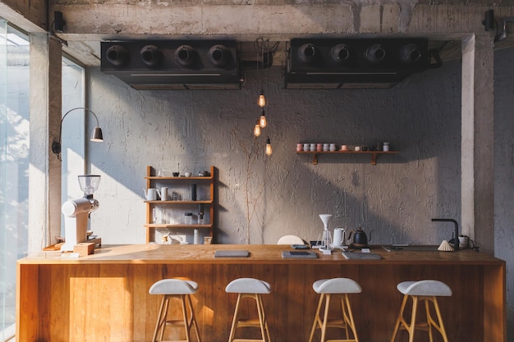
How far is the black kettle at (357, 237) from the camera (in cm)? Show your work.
Opposite edges: (347, 238), (368, 238)
Physical size ≈ 21.6 cm
Apparent size = 368 - 347 = 21 px
Focal length ≈ 350 px
Depth = focal length × physical size / apparent size = 350 × 21.6 / 21 = 360.0 cm
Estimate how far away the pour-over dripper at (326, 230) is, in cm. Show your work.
Opposite edges: (325, 213), (325, 249)
Physical size ≈ 36.7 cm
Apparent size = 249 - 213 = 36 px
Depth = focal length × physical size / apparent size = 350 × 36.7 / 36 = 356.8 cm
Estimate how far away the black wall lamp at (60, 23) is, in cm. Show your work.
Opposite edges: (60, 10), (58, 33)
Physical size ≈ 23.2 cm
Apparent size = √((60 - 58)² + (33 - 10)²) = 23 px
Depth = focal length × physical size / apparent size = 350 × 23.2 / 23 = 353.0 cm
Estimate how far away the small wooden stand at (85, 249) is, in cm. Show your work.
Opposite edges: (73, 250), (94, 248)
Physical size ≈ 20.4 cm
Apparent size = √((94 - 73)² + (250 - 248)²) = 21 px
Depth = focal length × physical size / apparent size = 350 × 20.4 / 21 = 340.0 cm
